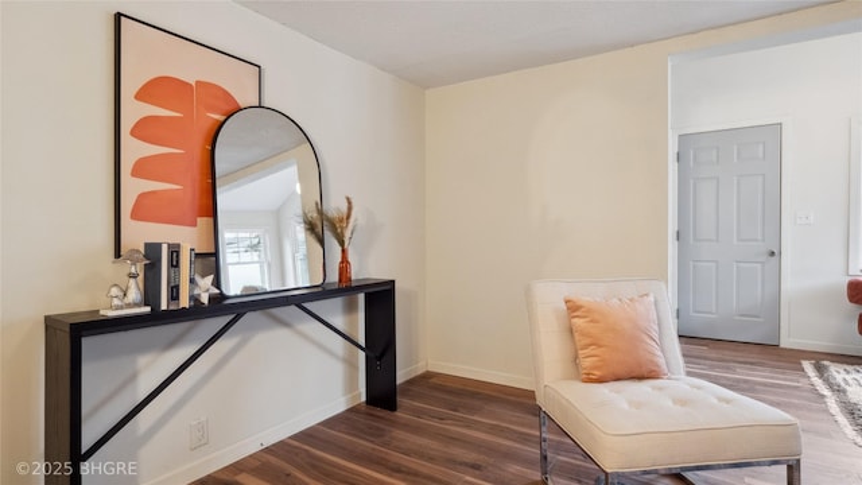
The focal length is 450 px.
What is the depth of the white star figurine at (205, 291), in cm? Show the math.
Opposite edges: (206, 275), (206, 305)
Real span: about 12.2 cm
Span in the image = 305 - 275 = 30 px
Depth = focal length * real span / span in the image = 450 * 12.2 / 30 = 183.0 cm
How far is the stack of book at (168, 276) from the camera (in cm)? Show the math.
Opposite edges: (167, 242), (167, 310)
Real span: about 25.4 cm
Span in the image = 310 - 242 = 68 px
Depth = focal length * real span / span in the image = 450 * 25.4 / 68 = 168.1 cm
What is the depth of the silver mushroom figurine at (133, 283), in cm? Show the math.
Opposite edges: (132, 248), (125, 306)
Real span: about 21.2 cm
Span in the image = sqrt((132 - 125)^2 + (306 - 248)^2) = 58 px
Depth = focal length * real span / span in the image = 450 * 21.2 / 58 = 164.5 cm
